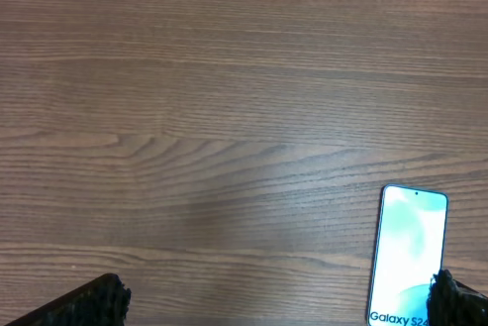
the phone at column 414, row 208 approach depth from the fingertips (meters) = 0.24
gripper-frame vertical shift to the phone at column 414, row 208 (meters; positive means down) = 0.12
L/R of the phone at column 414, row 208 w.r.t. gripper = right
